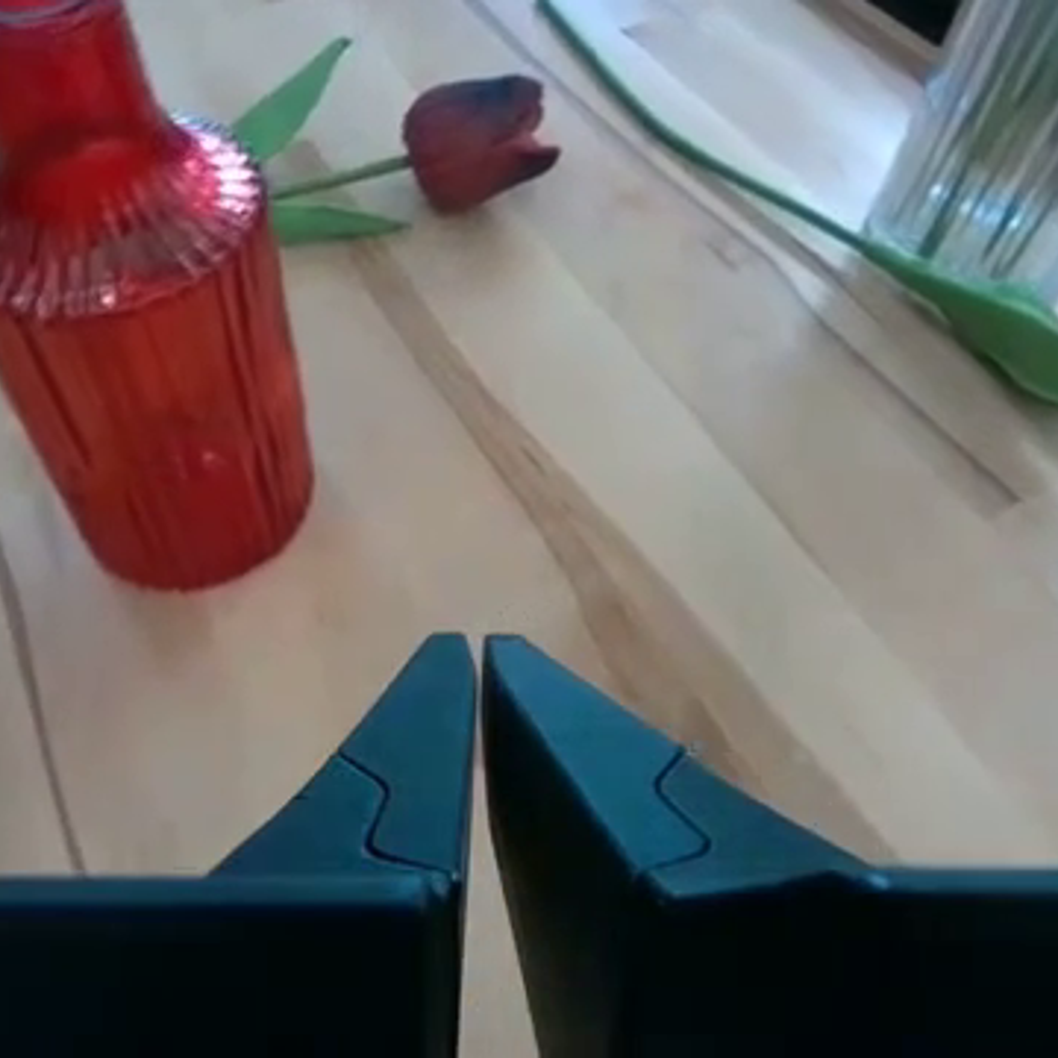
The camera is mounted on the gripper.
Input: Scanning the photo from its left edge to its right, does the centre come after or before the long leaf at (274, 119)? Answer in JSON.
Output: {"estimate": "after"}
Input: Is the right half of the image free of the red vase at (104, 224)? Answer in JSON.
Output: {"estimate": "yes"}
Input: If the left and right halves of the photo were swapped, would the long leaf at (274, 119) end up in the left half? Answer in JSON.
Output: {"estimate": "no"}
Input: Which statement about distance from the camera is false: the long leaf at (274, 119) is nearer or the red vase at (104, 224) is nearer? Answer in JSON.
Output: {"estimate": "the long leaf is nearer"}
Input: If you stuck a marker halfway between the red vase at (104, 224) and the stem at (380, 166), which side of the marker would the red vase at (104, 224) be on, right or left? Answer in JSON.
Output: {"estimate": "left"}
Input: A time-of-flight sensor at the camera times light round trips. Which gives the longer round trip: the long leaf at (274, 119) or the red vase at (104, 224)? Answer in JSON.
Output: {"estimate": "the long leaf"}
